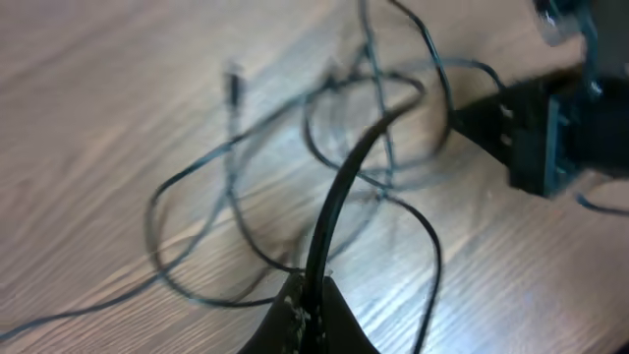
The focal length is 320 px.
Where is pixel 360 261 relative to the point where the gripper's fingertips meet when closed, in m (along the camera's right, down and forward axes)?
(0.047, 0.052, 0.233)

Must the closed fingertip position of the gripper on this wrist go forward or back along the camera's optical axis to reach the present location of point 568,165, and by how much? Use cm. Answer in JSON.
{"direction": "forward", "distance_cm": 10.1}

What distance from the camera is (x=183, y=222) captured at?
12.34 inches

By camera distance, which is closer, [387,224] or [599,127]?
[599,127]

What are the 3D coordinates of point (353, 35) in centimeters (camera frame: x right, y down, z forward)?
(3.9, -14.5, 32.7)

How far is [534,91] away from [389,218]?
176 millimetres

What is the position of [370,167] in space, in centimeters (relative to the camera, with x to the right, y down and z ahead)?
(5.6, -1.0, 32.8)

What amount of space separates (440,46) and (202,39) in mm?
244

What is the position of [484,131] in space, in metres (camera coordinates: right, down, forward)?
(0.134, -0.037, 0.252)

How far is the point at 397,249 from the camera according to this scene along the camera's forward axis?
331mm

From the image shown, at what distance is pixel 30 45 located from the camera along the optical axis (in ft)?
0.992

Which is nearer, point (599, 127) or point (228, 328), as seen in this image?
point (599, 127)

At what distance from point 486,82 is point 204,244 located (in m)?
0.338

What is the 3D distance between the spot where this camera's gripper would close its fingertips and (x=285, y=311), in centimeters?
2.7

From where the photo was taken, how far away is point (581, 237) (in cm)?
34.8

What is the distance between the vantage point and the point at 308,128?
1.060 feet

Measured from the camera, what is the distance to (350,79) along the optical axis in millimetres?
326

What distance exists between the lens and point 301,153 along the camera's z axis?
32.3cm

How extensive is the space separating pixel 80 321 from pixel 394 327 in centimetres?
31.2

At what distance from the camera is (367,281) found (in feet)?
1.077

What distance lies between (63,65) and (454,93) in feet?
1.284

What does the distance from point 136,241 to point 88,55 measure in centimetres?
18.6

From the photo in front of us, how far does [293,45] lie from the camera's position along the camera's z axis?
0.322 metres

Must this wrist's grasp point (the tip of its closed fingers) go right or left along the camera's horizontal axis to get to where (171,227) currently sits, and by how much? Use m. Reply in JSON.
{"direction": "left", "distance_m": 0.140}
